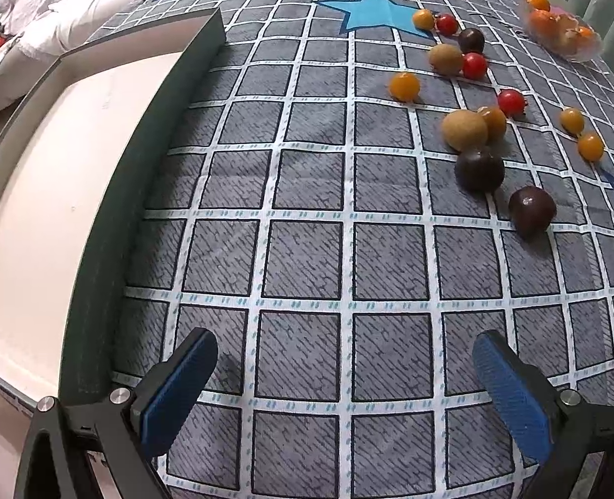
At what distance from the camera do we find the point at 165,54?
0.220 meters

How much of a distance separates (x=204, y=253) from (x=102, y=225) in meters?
0.051

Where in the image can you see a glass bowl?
(561, 32)

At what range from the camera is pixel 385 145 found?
0.526ft

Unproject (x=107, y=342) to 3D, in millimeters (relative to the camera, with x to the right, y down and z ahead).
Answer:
(-95, 43, 118)

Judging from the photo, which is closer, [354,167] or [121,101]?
[354,167]

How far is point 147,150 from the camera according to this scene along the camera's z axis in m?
0.145

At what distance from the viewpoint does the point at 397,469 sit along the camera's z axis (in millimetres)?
97

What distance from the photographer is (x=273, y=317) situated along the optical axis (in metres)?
0.128

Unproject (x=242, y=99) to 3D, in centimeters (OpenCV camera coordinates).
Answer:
(-4.4, -9.6, 18.0)

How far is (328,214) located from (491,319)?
0.302ft

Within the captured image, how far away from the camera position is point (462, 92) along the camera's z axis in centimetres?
18.0

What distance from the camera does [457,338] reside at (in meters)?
0.118

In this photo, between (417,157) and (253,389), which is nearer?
(253,389)

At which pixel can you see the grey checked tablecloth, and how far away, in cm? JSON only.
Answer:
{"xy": [300, 251], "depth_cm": 13.9}

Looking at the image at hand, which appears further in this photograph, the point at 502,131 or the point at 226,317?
the point at 502,131

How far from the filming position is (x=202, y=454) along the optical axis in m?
0.104

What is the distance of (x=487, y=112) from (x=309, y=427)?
19.3 cm

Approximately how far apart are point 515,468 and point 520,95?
230 millimetres

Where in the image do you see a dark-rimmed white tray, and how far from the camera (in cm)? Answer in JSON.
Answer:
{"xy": [150, 139], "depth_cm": 14.6}
